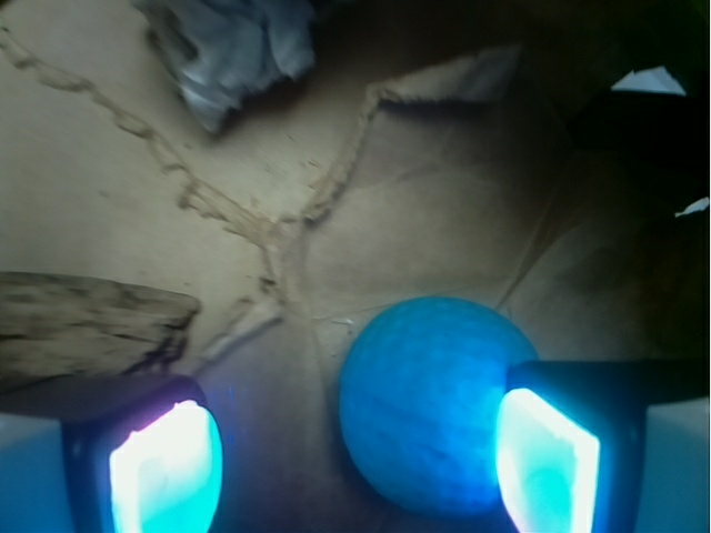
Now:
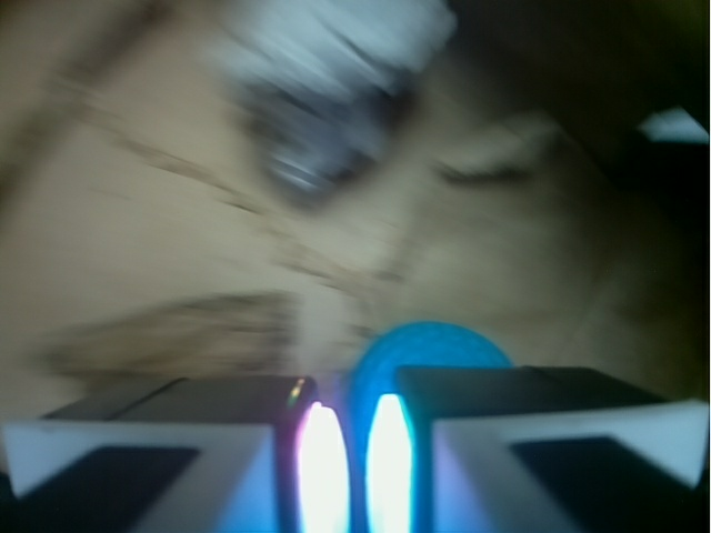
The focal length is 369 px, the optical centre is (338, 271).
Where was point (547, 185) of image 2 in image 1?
[497, 127]
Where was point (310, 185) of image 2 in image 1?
[200, 98]
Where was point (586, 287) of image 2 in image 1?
[533, 249]
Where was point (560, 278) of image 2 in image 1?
[505, 237]
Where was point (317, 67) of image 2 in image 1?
out of view
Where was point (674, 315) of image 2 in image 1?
[633, 286]
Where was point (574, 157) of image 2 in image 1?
[531, 96]
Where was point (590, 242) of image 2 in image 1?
[542, 198]
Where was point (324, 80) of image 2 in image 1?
out of view
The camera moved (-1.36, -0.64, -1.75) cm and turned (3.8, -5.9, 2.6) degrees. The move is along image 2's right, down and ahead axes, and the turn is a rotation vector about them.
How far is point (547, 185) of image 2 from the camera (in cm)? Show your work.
Same point in image 1: (497, 127)
Lens distortion: small
Corrected for the turn = (497, 127) rotated by (-3.8, 5.9, -2.6) degrees = (533, 140)
Shift in y = 140 − 185 = -45 px
Pixels from centre = 140 − 271 = -131 px
Depth = (focal length × move down − pixels from centre × move ahead) / shift = (369 × (-0.64) − (-131) × (-1.75)) / (-45) = (-236.16 − 229.25) / (-45) = -465.41 / (-45) = 10.3 cm
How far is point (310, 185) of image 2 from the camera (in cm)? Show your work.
Same point in image 1: (200, 98)
Lens distortion: small
Corrected for the turn = (200, 98) rotated by (-3.8, 5.9, -2.6) degrees = (238, 137)
Shift in x = 238 − 310 = -72 px
Pixels from centre = 238 − 338 = -100 px
Depth = (focal length × move right − pixels from centre × move ahead) / shift = (369 × (-1.36) − (-100) × (-1.75)) / (-72) = (-501.84 − 175) / (-72) = -676.84 / (-72) = 9.4 cm
